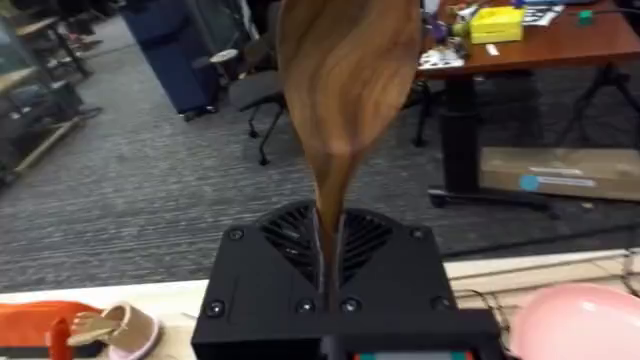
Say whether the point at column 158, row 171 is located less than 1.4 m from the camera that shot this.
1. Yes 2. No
2. No
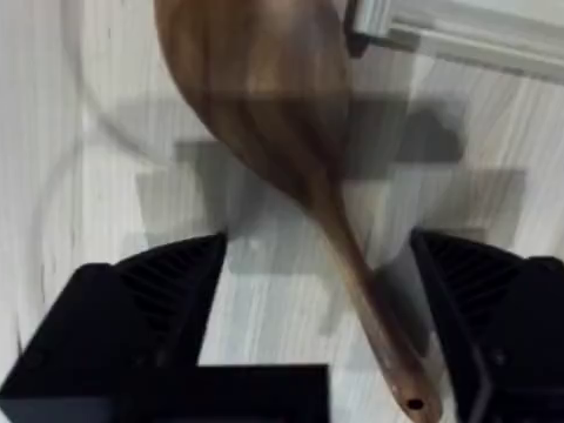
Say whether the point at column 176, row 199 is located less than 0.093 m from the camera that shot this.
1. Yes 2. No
2. No
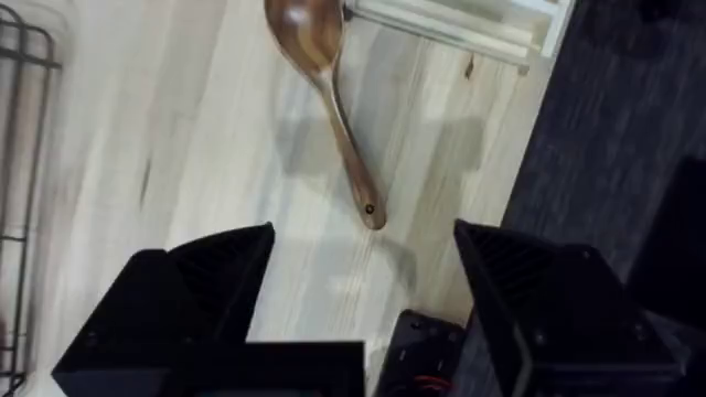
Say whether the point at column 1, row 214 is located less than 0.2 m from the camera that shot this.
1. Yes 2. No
2. No
